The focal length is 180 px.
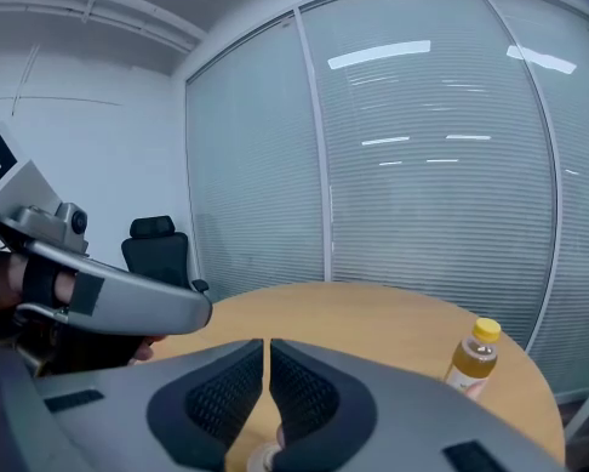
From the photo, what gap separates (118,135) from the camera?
934 millimetres

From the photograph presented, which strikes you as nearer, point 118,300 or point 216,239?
point 118,300

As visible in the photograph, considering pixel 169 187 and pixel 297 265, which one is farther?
pixel 169 187

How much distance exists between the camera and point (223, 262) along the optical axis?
122.4 centimetres

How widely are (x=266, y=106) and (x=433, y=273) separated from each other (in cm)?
117.2

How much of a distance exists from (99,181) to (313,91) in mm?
1509

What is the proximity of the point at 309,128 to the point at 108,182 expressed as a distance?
142.5 cm

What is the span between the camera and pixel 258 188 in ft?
3.330

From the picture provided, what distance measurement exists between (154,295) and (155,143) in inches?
69.54

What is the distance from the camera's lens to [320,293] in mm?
744

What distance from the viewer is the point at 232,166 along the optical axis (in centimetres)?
107.8

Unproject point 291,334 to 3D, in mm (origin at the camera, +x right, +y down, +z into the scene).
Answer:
(-3, 269, 463)

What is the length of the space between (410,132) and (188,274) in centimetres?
169.0

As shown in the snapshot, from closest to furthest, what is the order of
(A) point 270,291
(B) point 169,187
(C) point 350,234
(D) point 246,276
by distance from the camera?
(A) point 270,291, (C) point 350,234, (D) point 246,276, (B) point 169,187

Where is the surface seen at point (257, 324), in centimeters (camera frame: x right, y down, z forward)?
(-10.8, 26.9, 50.9)

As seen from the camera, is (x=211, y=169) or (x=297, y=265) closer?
(x=297, y=265)

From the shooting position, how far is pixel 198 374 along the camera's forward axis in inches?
2.17

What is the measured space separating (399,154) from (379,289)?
1.855 ft

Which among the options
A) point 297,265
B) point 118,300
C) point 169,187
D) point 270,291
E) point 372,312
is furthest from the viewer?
point 169,187

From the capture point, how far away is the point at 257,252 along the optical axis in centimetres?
107.8

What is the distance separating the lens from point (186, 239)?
129.7 cm

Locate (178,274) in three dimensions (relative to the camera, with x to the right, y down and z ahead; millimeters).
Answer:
(-887, 294, 1214)

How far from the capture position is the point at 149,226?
3.748 ft
